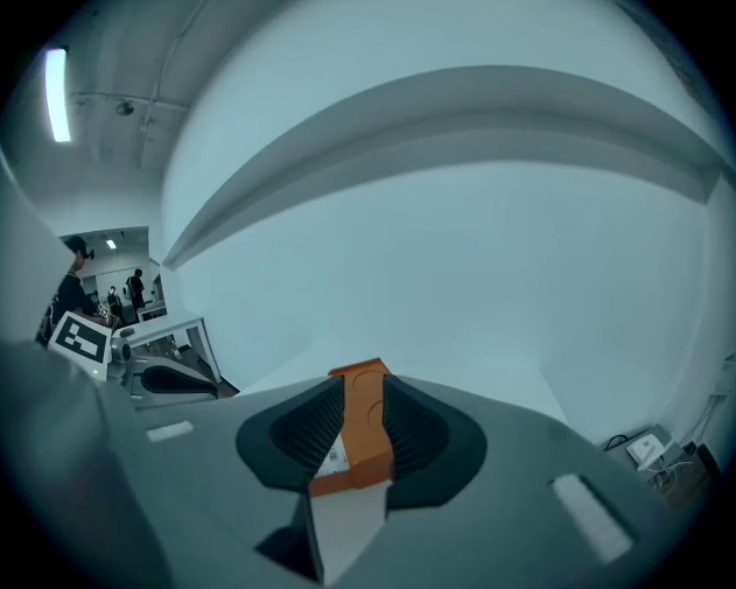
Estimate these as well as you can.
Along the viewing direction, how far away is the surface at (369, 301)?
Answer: 54.0 centimeters
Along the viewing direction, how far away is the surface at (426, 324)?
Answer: 47.7 centimeters
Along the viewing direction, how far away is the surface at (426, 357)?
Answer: 49.8 centimeters
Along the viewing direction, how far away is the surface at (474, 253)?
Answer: 38.3 centimeters
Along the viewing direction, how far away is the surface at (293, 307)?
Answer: 69.8 centimeters
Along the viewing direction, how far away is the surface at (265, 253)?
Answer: 71.2 centimeters
